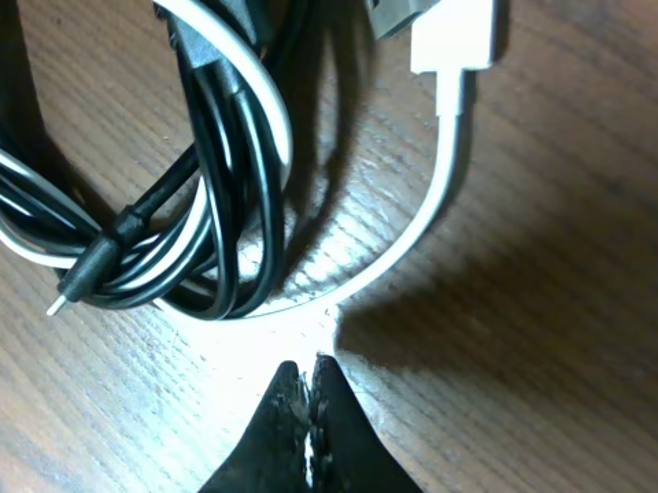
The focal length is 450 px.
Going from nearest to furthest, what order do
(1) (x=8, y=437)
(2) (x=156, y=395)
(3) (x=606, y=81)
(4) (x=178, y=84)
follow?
(3) (x=606, y=81), (4) (x=178, y=84), (2) (x=156, y=395), (1) (x=8, y=437)

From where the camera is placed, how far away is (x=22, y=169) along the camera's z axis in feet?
0.370

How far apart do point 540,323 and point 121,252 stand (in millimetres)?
95

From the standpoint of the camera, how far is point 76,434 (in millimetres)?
145

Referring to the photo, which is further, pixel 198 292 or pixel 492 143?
pixel 198 292

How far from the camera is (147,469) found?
0.449 feet

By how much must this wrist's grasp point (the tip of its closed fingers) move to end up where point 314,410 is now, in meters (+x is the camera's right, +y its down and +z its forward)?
(0.005, -0.006, -0.017)

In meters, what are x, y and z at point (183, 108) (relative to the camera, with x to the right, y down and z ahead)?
(-0.036, -0.033, 0.105)

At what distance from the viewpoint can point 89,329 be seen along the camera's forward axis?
132 mm

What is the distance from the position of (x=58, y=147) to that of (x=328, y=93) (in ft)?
0.266

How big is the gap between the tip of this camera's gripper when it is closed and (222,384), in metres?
0.033

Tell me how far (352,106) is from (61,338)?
0.117 metres

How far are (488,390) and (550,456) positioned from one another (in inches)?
0.71

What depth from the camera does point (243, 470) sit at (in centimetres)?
5.9

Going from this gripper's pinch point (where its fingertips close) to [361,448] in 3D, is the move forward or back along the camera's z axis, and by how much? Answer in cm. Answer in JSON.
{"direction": "back", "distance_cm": 3.2}

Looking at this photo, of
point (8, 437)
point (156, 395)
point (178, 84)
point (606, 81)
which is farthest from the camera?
point (8, 437)

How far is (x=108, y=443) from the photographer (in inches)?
5.51

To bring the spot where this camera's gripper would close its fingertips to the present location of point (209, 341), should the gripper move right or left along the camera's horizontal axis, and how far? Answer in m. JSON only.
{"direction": "left", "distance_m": 0.025}

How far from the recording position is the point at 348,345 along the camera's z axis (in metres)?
0.105

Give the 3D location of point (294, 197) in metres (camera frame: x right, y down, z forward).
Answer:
(-0.008, -0.011, 0.101)

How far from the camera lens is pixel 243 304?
0.337 ft

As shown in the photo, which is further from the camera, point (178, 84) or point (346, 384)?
point (178, 84)

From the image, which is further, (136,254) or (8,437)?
(8,437)

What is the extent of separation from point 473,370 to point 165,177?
8.1cm

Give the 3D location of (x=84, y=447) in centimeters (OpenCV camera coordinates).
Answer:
(-8.3, 6.8, 14.5)

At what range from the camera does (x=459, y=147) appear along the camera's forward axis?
88 mm
